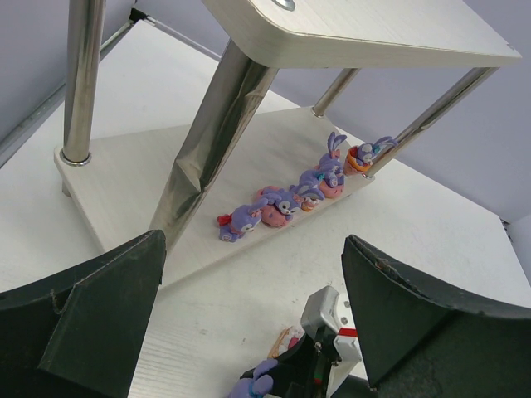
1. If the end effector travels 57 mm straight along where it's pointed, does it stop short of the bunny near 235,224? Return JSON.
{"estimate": true}
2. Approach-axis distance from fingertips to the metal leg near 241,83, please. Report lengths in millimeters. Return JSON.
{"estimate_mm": 47}
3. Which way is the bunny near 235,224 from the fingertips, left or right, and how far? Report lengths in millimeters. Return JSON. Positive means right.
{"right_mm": -29}
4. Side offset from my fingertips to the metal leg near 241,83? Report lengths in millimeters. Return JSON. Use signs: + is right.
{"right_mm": -6}
